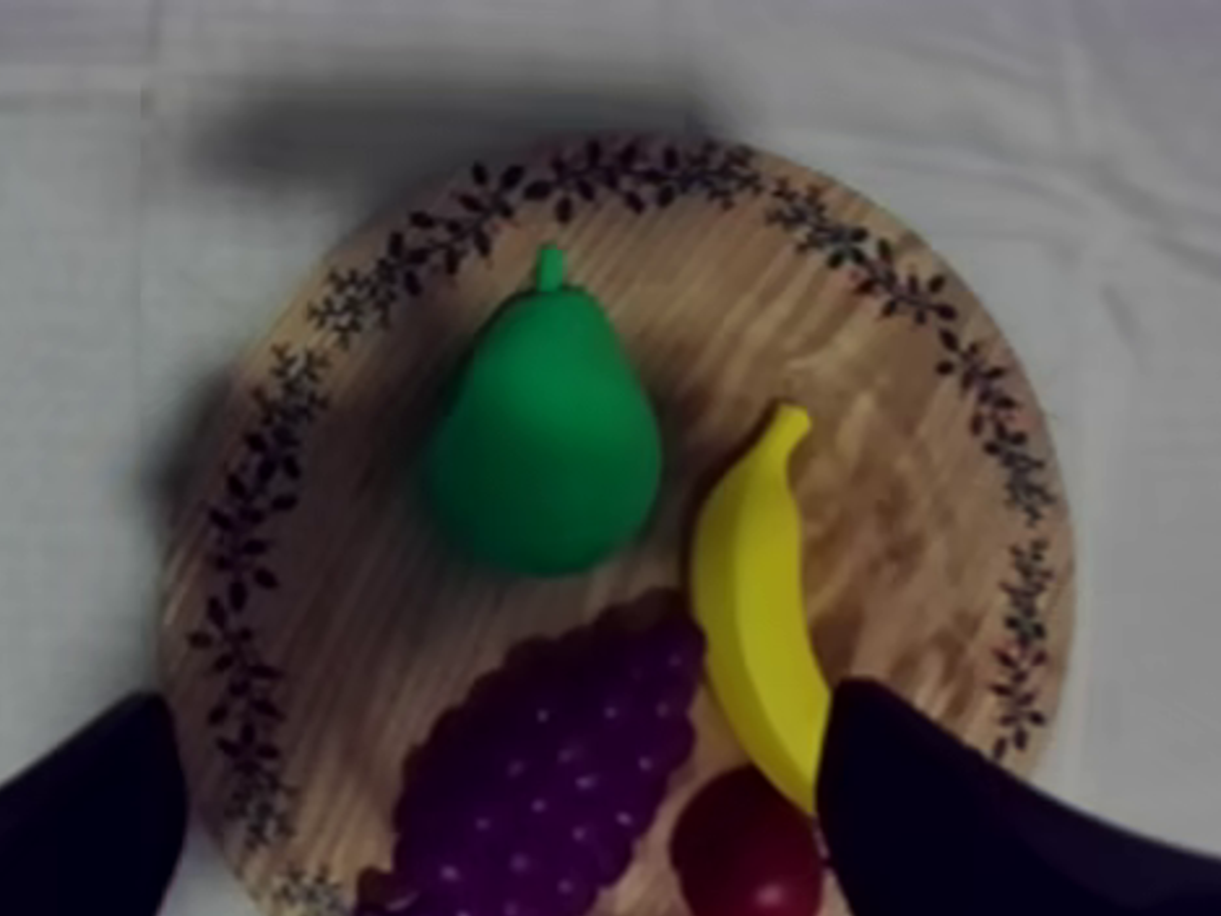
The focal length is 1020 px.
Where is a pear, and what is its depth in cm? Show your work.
Position in the image: (542, 443)
Opposite edges: (493, 566), (612, 328)
Apparent span = sqrt((612 - 493)^2 + (566 - 328)^2) = 266 px
Physical span: about 7.0 cm
Distance from the camera = focal length * physical span / apparent span = 1020 * 7.0 / 266 = 26.8 cm
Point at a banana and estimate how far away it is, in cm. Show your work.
Position in the image: (761, 612)
Opposite edges: (747, 453), (769, 778)
Apparent span = sqrt((769 - 747)^2 + (778 - 453)^2) = 326 px
Physical span: about 9.8 cm
Distance from the camera = focal length * physical span / apparent span = 1020 * 9.8 / 326 = 30.7 cm
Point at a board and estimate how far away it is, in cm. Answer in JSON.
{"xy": [894, 391], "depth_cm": 31.6}
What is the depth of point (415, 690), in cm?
29.3
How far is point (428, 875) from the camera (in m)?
0.26
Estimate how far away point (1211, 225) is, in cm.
34.5
